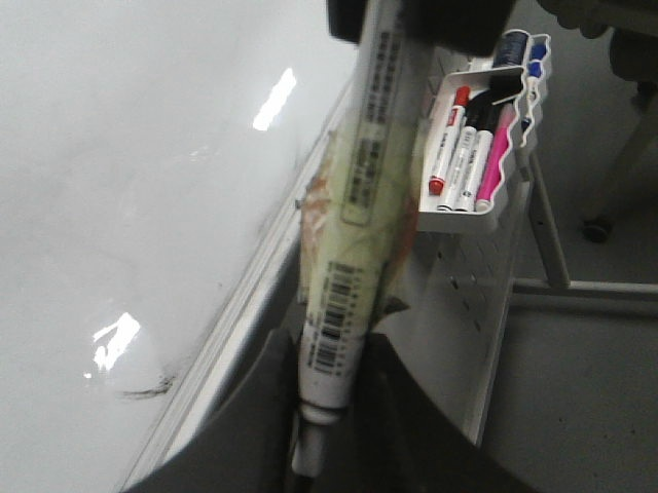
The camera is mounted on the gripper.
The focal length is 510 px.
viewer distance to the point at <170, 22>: 282 millimetres
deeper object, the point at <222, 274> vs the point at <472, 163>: the point at <472, 163>
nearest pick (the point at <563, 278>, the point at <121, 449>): the point at <121, 449>
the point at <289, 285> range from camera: 249 millimetres
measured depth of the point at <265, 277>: 247 millimetres
